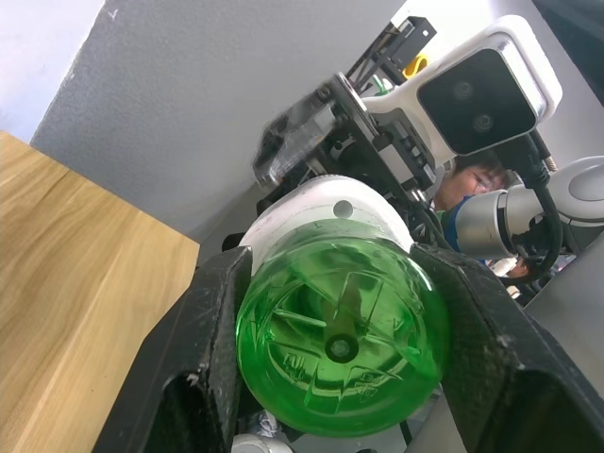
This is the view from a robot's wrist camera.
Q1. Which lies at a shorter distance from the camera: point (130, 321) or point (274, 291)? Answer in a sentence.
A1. Point (274, 291) is closer.

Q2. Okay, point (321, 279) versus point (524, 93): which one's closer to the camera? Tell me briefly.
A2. Point (321, 279).

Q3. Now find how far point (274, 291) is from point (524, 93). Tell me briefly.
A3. About 12.9 centimeters, straight-line.

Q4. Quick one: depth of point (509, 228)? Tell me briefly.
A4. 30.5 centimeters from the camera.

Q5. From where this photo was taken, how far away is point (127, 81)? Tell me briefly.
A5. Somewhere near 63.0 centimeters.

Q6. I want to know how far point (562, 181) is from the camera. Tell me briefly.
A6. Roughly 30.6 centimeters from the viewpoint.

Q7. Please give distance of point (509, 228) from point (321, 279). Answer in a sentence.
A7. I'd say 28.1 centimeters.

